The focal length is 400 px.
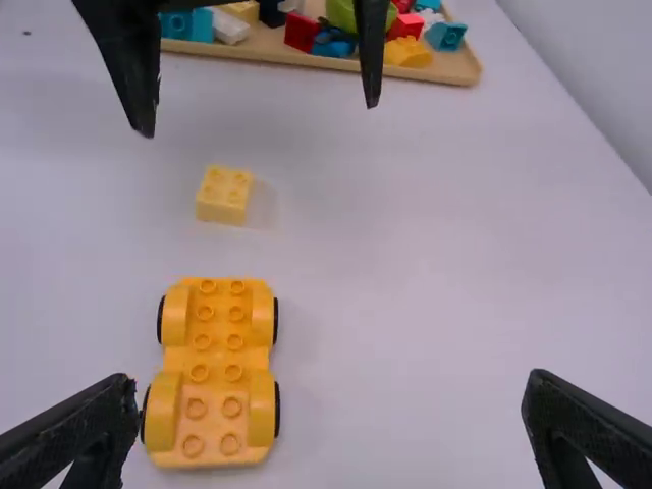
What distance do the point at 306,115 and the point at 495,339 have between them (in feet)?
0.810

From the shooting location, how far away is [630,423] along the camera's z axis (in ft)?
0.218

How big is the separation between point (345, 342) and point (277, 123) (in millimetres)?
207

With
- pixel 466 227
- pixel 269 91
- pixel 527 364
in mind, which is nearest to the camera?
pixel 527 364

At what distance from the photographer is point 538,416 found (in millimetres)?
88

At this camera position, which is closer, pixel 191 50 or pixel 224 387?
pixel 224 387

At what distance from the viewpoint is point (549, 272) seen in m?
0.307

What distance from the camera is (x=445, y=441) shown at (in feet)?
0.707

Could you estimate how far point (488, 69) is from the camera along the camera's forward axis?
49.3 centimetres

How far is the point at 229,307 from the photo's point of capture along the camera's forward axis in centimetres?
21.2

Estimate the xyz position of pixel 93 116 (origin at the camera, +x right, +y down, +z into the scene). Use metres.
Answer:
(-0.186, -0.105, 0.314)

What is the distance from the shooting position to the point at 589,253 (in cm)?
32.8

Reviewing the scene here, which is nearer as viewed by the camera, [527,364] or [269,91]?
[527,364]

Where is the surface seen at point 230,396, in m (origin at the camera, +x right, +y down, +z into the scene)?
(-0.045, 0.068, 0.184)

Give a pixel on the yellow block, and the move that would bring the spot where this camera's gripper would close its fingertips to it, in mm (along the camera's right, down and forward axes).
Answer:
(224,195), offset (-69, -71, 170)

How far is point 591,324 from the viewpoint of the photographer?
28.4cm

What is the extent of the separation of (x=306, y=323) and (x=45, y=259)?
6.30 inches

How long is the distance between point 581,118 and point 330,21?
31.1cm
